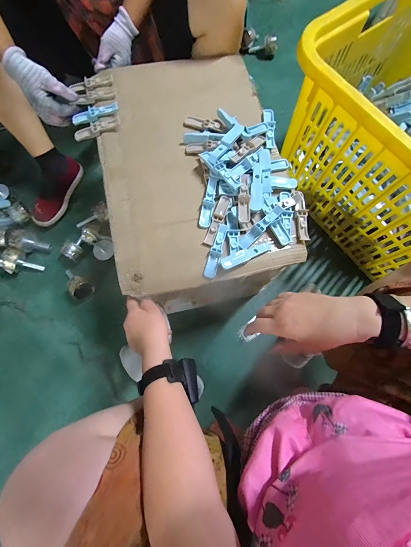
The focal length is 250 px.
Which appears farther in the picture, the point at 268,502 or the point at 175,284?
the point at 175,284

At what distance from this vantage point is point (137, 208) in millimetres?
476

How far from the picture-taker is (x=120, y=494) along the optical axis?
269mm

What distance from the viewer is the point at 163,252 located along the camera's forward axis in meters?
0.459

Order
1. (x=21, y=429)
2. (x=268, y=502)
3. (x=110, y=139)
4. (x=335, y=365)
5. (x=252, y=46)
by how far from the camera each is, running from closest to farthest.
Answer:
(x=268, y=502) < (x=335, y=365) < (x=110, y=139) < (x=21, y=429) < (x=252, y=46)

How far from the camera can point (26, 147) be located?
71.3cm

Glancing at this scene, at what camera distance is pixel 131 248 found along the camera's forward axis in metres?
0.451

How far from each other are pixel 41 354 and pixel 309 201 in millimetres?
929

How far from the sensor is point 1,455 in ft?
2.193

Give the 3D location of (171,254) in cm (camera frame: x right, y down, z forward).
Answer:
(-6.3, -3.5, 45.9)

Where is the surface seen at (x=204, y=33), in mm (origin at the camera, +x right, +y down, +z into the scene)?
(-3, -535, 554)

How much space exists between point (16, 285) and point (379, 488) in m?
0.898

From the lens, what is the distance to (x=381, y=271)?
707mm

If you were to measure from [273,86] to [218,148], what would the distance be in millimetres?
910

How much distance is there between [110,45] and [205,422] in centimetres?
93.8

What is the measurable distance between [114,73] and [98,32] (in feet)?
0.703

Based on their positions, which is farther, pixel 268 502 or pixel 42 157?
pixel 42 157

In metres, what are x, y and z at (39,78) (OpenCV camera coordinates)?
(-0.322, -0.379, 0.484)

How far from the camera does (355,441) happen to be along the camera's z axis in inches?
11.08

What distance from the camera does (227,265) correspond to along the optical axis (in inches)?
16.48

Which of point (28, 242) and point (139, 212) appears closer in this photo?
point (139, 212)

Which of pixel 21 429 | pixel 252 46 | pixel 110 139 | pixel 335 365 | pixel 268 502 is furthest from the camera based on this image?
pixel 252 46

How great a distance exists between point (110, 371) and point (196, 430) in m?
0.447
